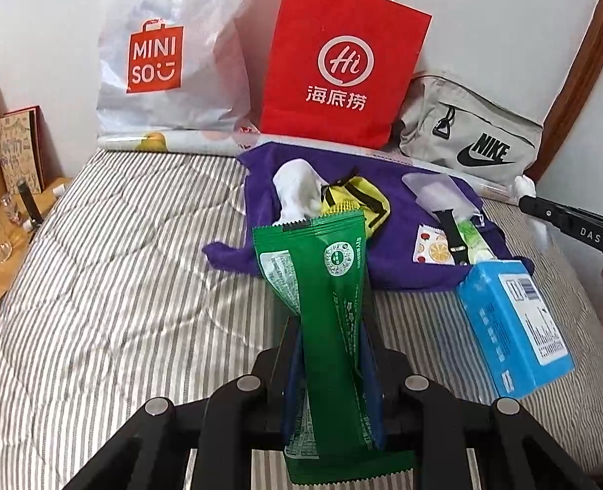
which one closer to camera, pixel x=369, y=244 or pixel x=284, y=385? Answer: pixel x=284, y=385
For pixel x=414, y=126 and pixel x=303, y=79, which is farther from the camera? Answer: pixel x=414, y=126
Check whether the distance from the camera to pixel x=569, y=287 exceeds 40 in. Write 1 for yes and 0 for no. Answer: 0
